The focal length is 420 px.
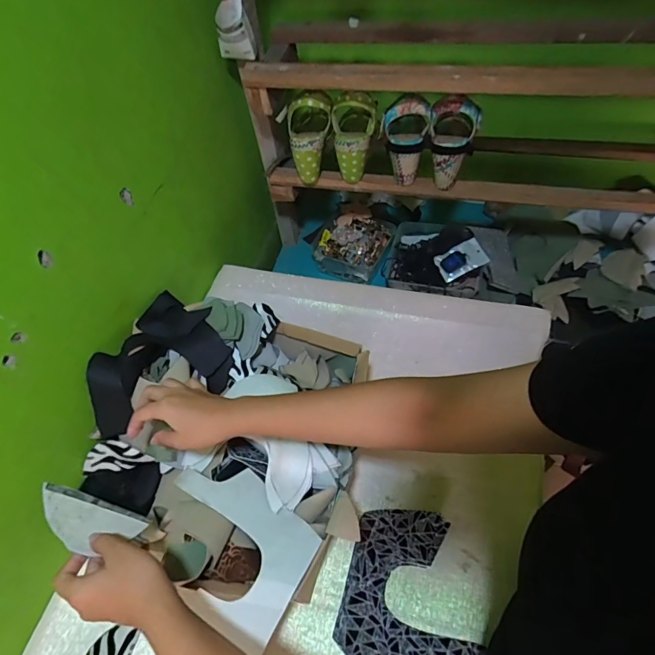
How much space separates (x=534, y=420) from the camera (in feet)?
1.00

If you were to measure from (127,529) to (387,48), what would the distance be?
2.864 ft

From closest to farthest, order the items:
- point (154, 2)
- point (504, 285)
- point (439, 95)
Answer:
point (154, 2) < point (439, 95) < point (504, 285)

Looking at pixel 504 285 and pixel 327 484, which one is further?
pixel 504 285

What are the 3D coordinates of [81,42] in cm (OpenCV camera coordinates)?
(-27.9, -32.3, 47.6)

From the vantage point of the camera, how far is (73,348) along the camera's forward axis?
516 mm

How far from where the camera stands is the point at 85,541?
1.361 feet

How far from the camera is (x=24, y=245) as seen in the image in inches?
17.34

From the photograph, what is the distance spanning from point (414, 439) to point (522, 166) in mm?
772

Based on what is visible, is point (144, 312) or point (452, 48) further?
point (452, 48)

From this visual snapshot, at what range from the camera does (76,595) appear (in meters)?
0.37

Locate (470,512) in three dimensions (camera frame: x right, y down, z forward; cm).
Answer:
(19.1, 24.7, 56.2)

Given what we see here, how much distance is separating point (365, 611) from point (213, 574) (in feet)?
0.61

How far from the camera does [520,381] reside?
1.045 ft

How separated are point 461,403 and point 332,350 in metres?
0.28

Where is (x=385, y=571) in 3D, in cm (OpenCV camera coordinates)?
(7.3, 30.3, 52.1)

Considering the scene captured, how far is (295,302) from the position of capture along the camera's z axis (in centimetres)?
78.0

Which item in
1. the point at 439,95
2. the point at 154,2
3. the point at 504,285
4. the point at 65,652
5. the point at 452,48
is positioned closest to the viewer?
the point at 65,652

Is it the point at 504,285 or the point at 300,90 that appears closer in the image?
the point at 300,90

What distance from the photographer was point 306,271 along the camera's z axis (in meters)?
1.13

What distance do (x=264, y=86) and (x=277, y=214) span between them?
0.35m

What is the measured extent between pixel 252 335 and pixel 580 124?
0.89 meters

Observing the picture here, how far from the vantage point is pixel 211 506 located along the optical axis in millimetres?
489
